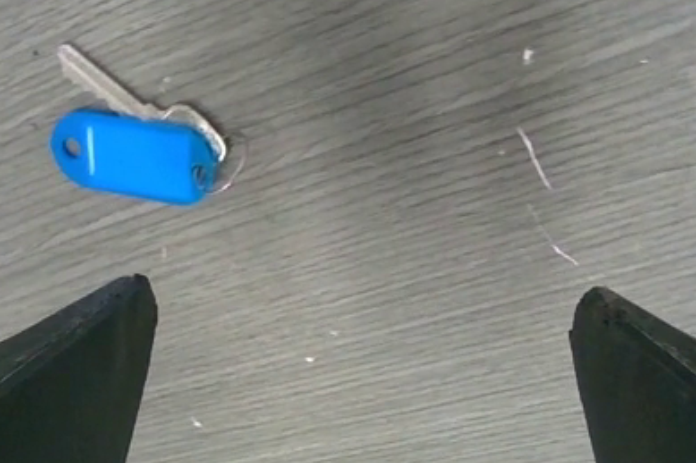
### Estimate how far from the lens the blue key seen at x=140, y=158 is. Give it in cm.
The camera is 20.4cm from the blue key seen at x=140, y=158.

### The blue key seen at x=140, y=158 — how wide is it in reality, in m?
Something like 0.021m.

